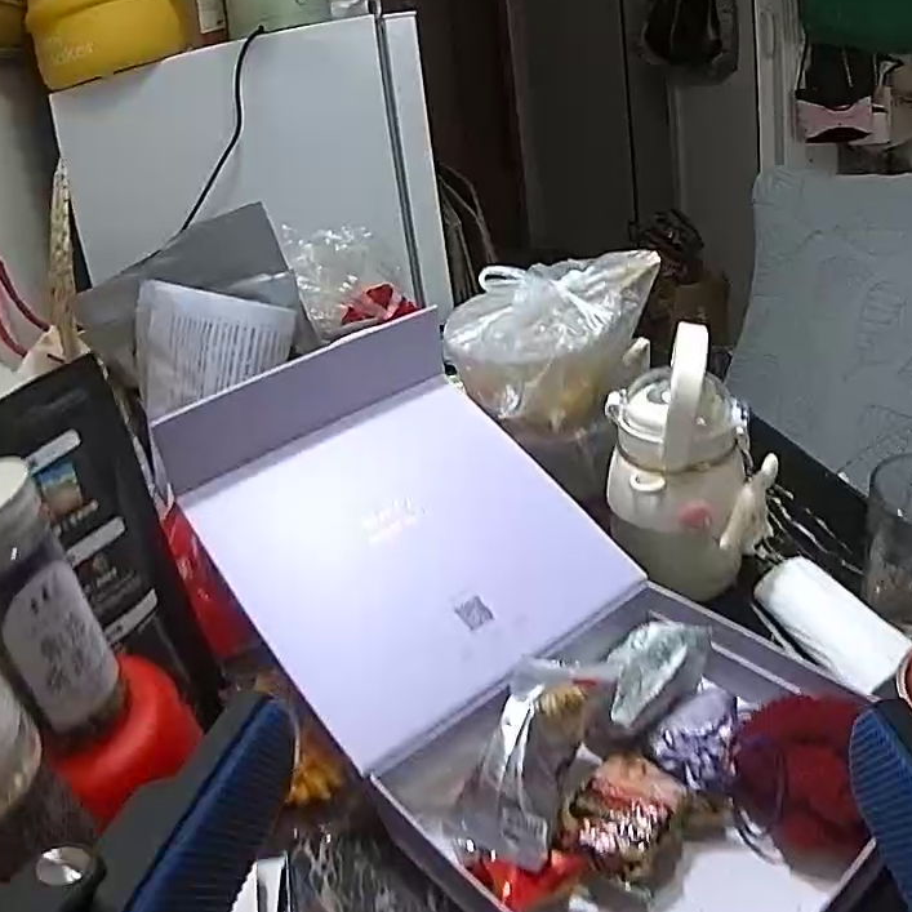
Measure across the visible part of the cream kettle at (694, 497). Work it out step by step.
True size ≈ 15.6 cm
Opposite edges: (633, 383), (736, 575)
Apparent size = sqrt((736 - 633)^2 + (575 - 383)^2) = 218 px
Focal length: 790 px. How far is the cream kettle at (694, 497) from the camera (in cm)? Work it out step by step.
Depth = focal length * true size / apparent size = 790 * 15.6 / 218 = 56.5 cm
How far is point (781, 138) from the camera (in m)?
1.929
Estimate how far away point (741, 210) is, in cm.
228.4
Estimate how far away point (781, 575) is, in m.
0.552
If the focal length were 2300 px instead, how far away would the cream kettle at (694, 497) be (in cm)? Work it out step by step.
Depth = focal length * true size / apparent size = 2300 * 15.6 / 218 = 164.6 cm
